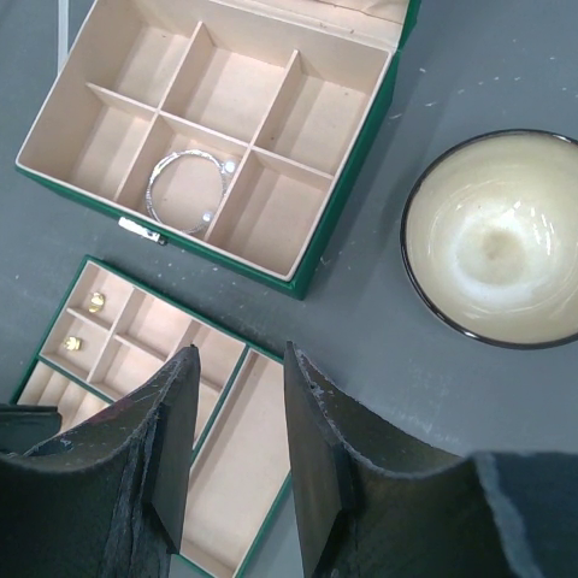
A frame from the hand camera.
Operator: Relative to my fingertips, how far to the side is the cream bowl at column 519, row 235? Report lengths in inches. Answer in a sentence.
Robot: The horizontal offset in the image from the tool tip to the cream bowl at column 519, row 235 is 7.2 in to the right.
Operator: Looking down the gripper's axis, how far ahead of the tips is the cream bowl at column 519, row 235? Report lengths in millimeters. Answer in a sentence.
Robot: The approach depth from the fingertips to the cream bowl at column 519, row 235 is about 151 mm.
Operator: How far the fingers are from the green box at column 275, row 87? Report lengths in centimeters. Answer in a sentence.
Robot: Distance from the claw tips to the green box at column 275, row 87 is estimated at 29.2 cm.
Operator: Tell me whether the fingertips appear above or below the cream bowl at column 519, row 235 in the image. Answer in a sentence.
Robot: The fingertips appear below the cream bowl at column 519, row 235 in the image.
